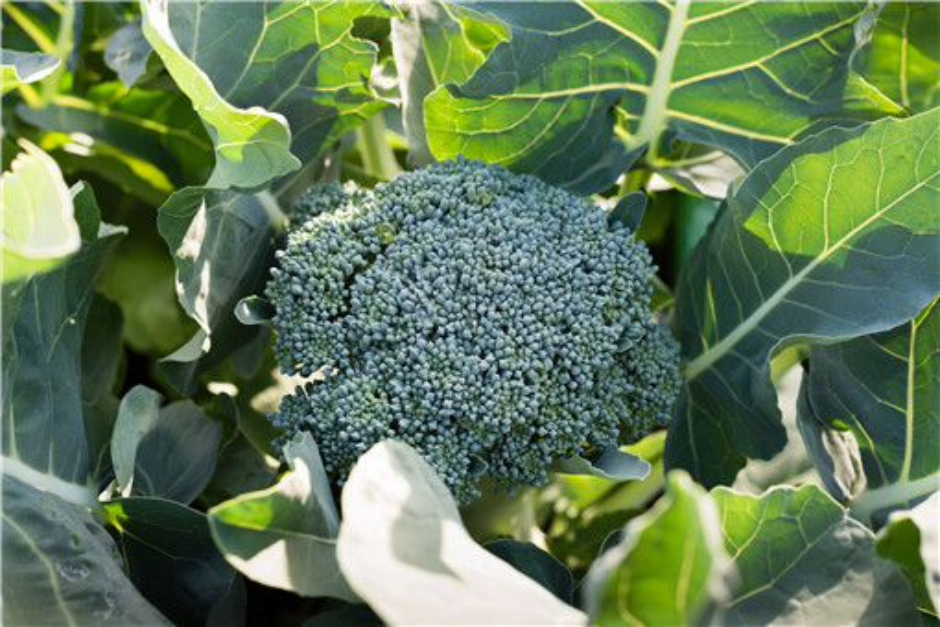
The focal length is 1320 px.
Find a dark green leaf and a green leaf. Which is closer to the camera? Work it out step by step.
Dark green leaf: at (135, 126), depth ≈ 56.5 cm
Green leaf: at (216, 270), depth ≈ 45.3 cm
Depths: 45.3 < 56.5
Closer to the camera: green leaf
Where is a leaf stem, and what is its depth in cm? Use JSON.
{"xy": [376, 150], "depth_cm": 54.7}
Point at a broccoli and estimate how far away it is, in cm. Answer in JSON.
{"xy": [467, 325], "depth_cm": 43.6}
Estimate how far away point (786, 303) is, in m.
0.45
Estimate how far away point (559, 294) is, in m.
0.45
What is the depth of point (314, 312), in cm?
44.1
